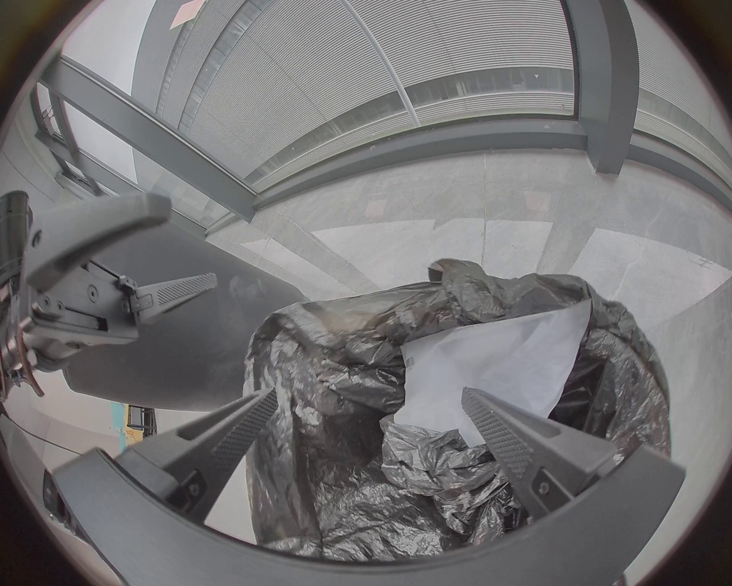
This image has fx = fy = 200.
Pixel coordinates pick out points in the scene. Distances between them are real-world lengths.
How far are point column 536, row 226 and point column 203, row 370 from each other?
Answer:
~572 mm
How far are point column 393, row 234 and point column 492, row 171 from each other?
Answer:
~277 mm
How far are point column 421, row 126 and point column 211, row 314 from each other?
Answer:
~662 mm
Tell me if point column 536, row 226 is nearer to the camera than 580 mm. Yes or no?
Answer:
yes
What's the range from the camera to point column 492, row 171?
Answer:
~357 mm
